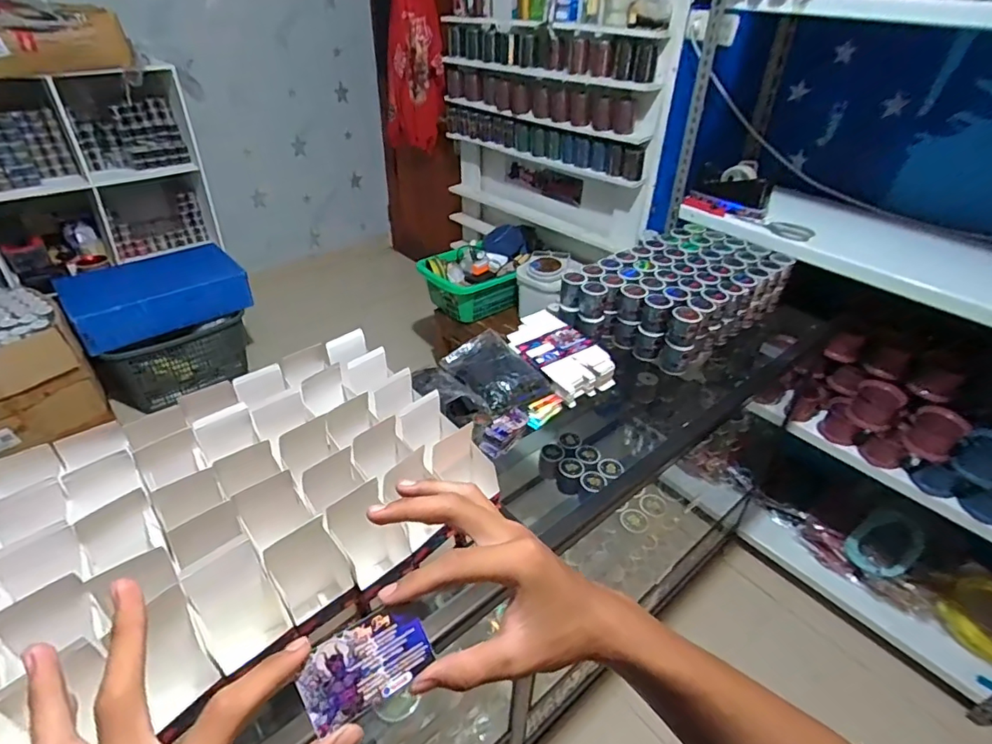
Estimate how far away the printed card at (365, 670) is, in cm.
29.3
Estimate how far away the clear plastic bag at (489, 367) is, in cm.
98.6
